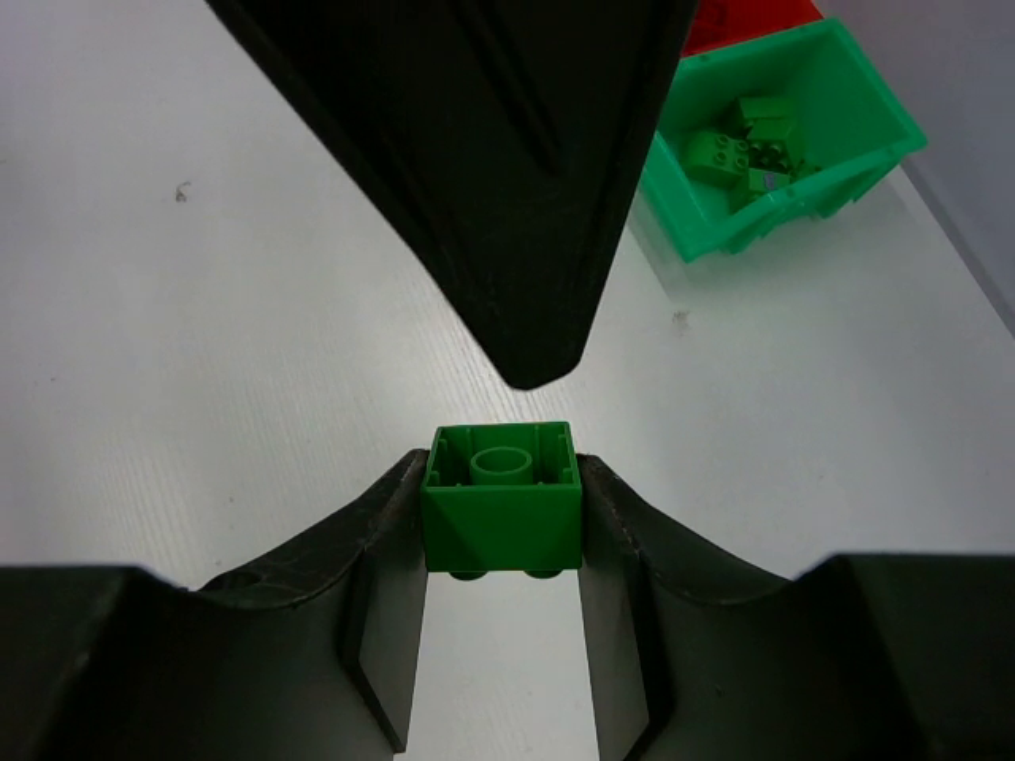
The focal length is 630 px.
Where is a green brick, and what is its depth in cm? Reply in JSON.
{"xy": [501, 484], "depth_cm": 12.9}
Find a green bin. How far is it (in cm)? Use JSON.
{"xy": [858, 130], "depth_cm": 44.9}
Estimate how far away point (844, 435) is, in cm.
43.1
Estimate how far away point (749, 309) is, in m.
0.454
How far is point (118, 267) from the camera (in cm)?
40.1
